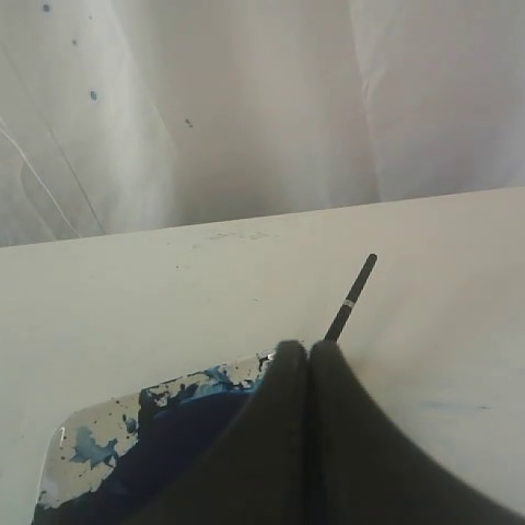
EE vertical move in image to aim at the paint dish at [119, 448]: down
the paint dish at [119, 448] left/right from fingers: left 14.1cm
